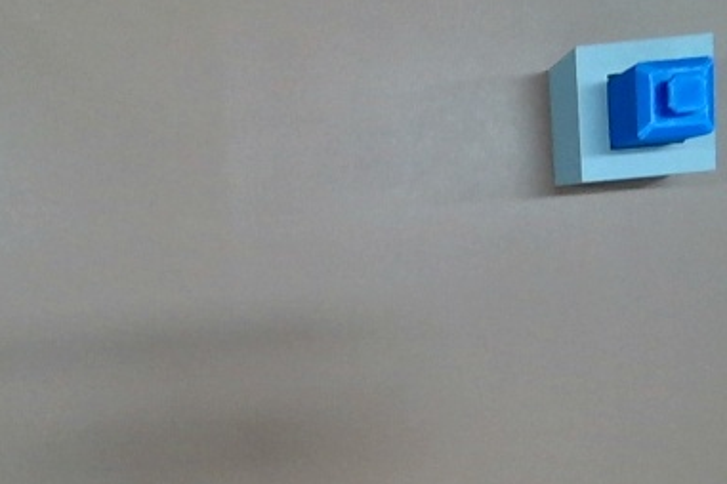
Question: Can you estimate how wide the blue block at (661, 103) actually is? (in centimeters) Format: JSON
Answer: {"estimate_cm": 6.4}

